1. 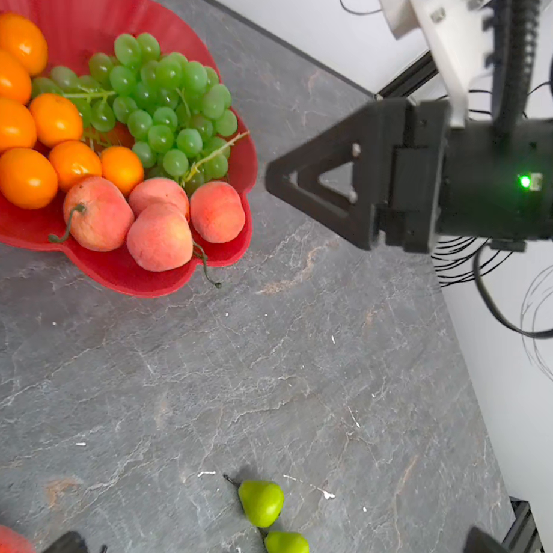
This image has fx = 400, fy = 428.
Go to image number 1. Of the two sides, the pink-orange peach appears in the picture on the left.
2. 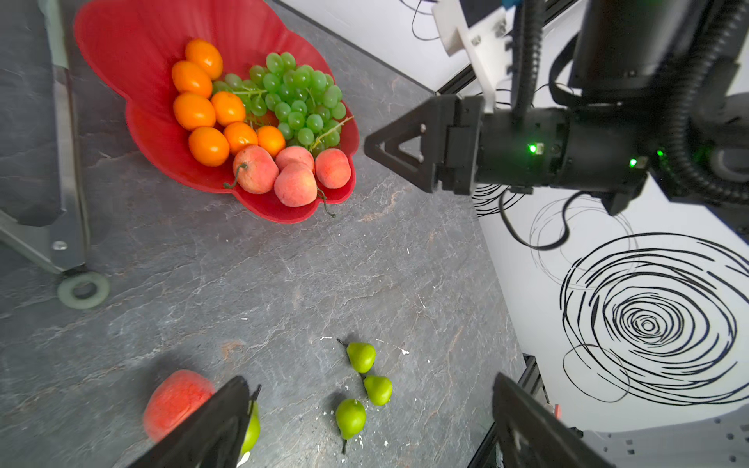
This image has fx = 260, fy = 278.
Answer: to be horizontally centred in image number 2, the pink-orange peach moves right.
